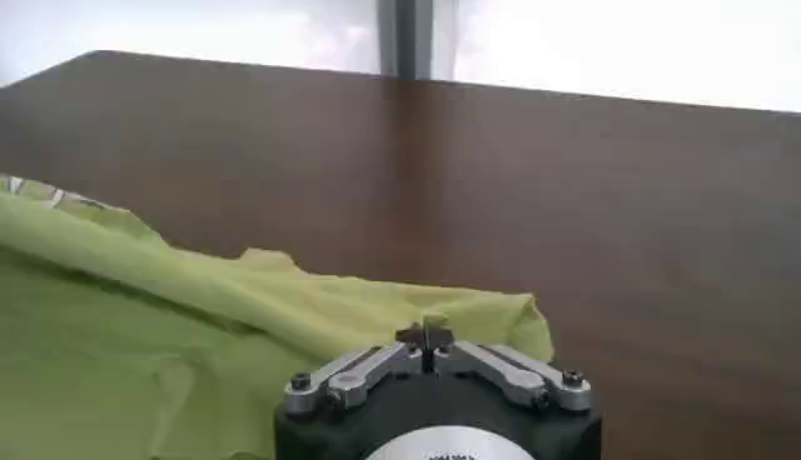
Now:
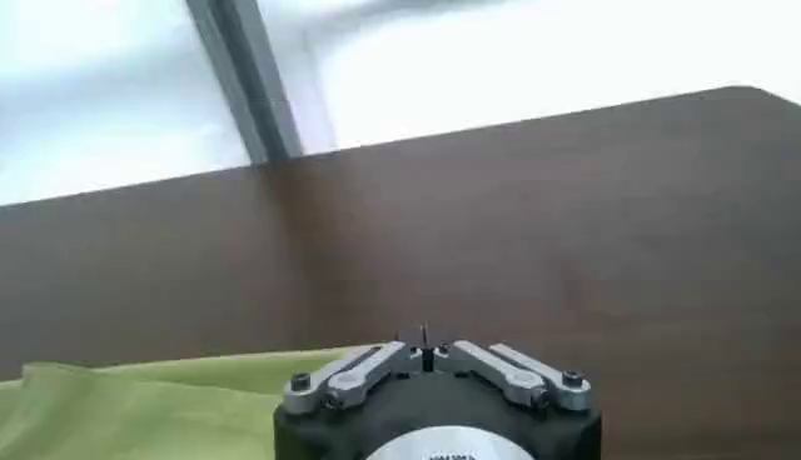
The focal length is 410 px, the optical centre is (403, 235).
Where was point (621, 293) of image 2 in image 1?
[707, 263]
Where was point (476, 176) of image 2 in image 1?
[601, 139]
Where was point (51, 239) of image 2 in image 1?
[224, 93]
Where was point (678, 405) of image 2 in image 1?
[728, 344]
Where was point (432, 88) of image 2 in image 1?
[572, 40]
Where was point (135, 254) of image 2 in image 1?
[300, 125]
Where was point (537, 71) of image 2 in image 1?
[681, 50]
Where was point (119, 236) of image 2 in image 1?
[282, 106]
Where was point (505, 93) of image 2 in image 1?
[640, 63]
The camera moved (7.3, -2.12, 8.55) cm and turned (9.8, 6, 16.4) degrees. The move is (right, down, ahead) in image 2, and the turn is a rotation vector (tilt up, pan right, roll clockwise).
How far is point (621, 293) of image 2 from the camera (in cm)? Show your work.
In image 1: (707, 263)
Lens distortion: small
Corrected for the turn = (707, 263) rotated by (-9.8, -6, -16.4) degrees = (653, 253)
Shift in y = 253 − 293 = -40 px
Pixels from centre = 253 − 235 = 18 px
Depth = (focal length × move down − pixels from centre × move ahead) / shift = (410 × (-2.12) − 18 × 8.55) / (-40) = (-869.2 − 153.9) / (-40) = -1023.1 / (-40) = 25.6 cm
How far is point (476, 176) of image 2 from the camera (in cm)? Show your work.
In image 1: (601, 139)
Lens distortion: small
Corrected for the turn = (601, 139) rotated by (-9.8, -6, -16.4) degrees = (523, 170)
Shift in x = 523 − 476 = 47 px
Pixels from centre = 523 − 403 = 120 px
Depth = (focal length × move right − pixels from centre × move ahead) / shift = (410 × 7.3 − 120 × 8.55) / 47 = (2993 − 1026) / 47 = 1967 / 47 = 41.9 cm
